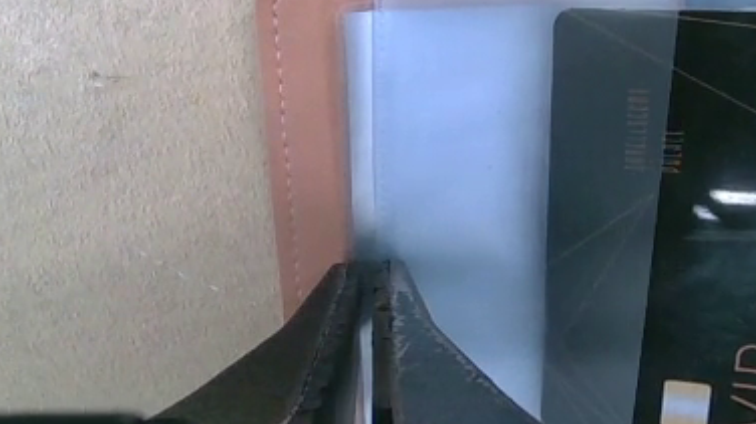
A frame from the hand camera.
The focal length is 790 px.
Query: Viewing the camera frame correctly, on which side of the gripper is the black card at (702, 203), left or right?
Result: right
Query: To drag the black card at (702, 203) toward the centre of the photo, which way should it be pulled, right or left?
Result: left
